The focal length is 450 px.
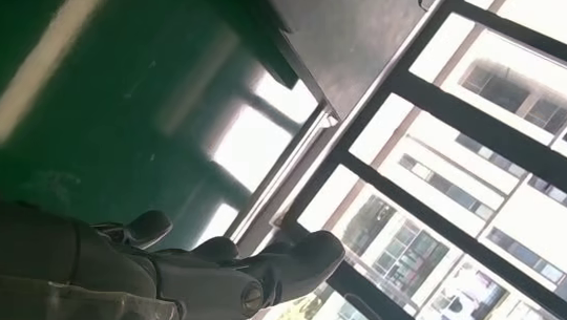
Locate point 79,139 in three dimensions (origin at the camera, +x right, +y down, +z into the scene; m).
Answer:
(-0.155, -0.016, 0.325)

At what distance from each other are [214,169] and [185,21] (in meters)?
0.210

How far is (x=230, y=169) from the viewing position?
54.8 cm

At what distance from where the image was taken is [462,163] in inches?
86.84

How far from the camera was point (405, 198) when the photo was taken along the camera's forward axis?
2203 millimetres

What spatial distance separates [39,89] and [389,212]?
210.1 centimetres

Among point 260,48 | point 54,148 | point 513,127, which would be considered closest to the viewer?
point 54,148

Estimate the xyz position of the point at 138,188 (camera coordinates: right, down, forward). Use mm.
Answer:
(-138, 27, 417)

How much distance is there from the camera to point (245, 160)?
0.564 m

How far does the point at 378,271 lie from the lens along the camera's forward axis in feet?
7.409

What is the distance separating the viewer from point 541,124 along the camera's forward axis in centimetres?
215.4

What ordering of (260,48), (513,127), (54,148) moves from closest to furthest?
1. (54,148)
2. (260,48)
3. (513,127)

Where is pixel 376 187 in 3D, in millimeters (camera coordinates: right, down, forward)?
(428, 125, 2230)

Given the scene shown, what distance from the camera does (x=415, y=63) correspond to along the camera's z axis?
2.196 m

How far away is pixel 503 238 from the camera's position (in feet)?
7.141

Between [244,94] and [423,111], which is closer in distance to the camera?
[244,94]

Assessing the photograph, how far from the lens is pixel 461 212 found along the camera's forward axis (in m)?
2.200

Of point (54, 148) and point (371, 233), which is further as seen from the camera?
point (371, 233)

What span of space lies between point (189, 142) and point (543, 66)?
85.27 inches

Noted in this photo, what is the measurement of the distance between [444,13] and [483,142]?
2.067 ft

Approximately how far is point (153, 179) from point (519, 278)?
2.109 m

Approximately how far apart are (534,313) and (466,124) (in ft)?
2.853

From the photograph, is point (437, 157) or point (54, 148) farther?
point (437, 157)
